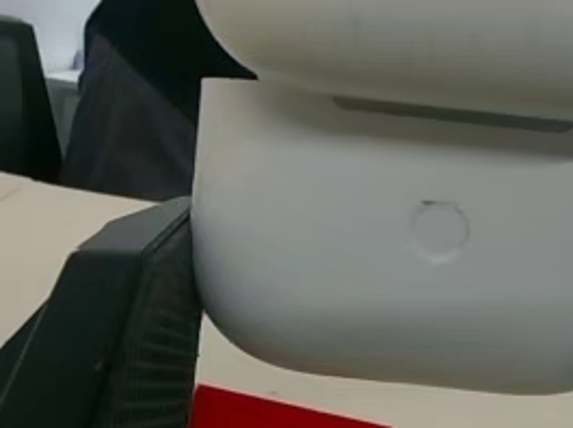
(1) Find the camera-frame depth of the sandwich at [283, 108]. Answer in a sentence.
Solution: The camera can't see the sandwich from here.
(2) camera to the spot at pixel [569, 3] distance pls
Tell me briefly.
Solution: Maybe 71 millimetres.
